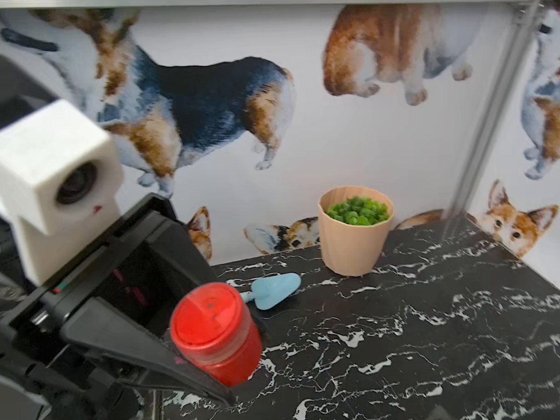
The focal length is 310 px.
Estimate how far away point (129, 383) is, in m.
0.151
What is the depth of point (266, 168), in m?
0.589
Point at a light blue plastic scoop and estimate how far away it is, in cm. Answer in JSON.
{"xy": [273, 288], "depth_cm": 54.6}
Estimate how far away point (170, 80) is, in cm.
47.0
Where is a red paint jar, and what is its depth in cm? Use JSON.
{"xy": [215, 334], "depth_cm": 12.4}
